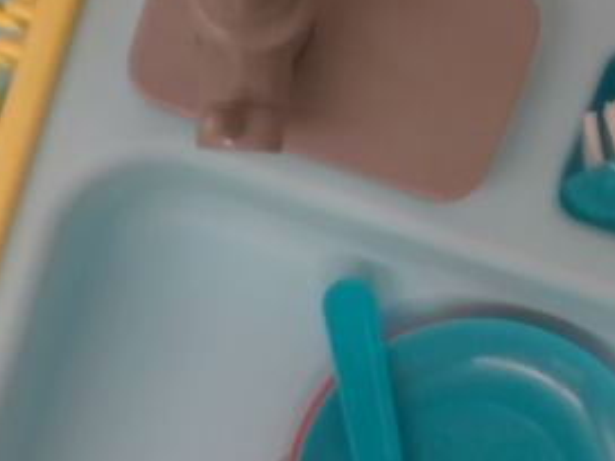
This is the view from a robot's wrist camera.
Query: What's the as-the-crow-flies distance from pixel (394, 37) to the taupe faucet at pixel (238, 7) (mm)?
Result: About 61 mm
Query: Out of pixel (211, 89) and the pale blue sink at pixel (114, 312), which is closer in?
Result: Pixel (211, 89)
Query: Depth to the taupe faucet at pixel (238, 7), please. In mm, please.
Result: About 258 mm
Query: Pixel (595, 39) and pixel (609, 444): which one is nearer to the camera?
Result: Pixel (595, 39)
